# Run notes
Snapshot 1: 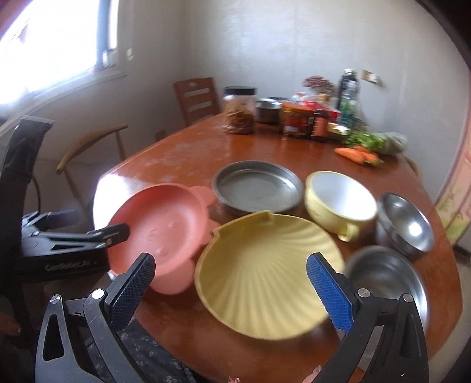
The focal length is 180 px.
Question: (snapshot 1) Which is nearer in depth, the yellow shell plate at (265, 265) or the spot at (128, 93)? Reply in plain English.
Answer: The yellow shell plate at (265, 265) is nearer the lens.

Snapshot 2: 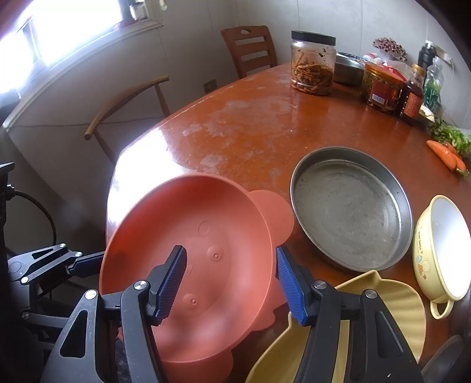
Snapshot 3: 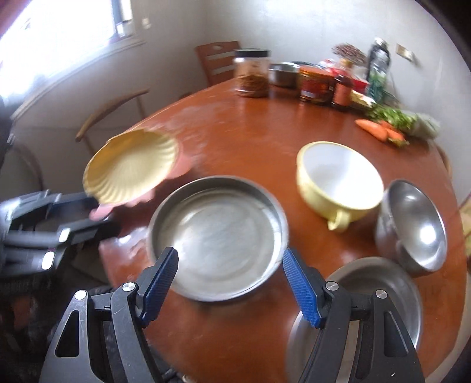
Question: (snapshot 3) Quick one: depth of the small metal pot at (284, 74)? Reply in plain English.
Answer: Approximately 45 centimeters.

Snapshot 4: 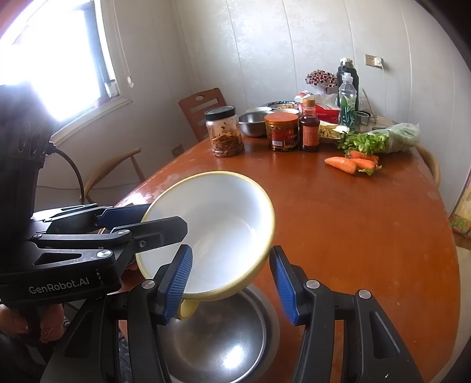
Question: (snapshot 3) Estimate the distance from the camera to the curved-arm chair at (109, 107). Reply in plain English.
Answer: I'd estimate 70 centimeters.

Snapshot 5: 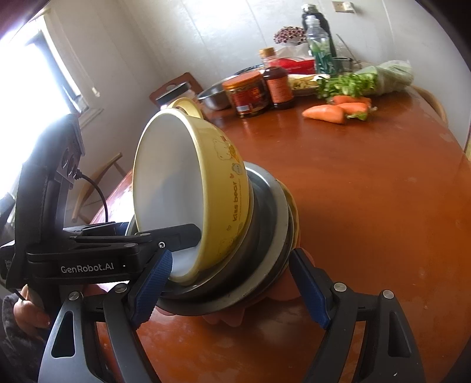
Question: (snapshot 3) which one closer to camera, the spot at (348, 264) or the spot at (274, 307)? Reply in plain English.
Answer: It looks like the spot at (348, 264) is nearer.

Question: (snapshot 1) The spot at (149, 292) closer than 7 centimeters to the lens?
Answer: No.

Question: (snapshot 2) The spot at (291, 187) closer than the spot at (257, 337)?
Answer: No.

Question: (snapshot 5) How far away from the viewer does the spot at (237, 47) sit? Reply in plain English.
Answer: The spot at (237, 47) sits about 85 centimeters away.

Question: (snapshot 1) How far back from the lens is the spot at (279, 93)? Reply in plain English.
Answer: Around 109 centimeters.

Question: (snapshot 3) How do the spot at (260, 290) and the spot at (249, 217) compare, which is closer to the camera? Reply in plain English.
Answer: Pretty sure it's the spot at (260, 290).

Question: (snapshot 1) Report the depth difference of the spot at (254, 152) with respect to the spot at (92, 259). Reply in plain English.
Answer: I'd say 31 centimeters.

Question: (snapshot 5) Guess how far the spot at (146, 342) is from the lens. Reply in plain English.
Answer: Around 15 centimeters.

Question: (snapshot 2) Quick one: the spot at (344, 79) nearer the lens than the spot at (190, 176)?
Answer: No.

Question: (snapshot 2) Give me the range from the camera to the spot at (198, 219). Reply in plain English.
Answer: I'd estimate 16 centimeters.

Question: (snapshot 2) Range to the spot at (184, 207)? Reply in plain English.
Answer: Around 16 centimeters.

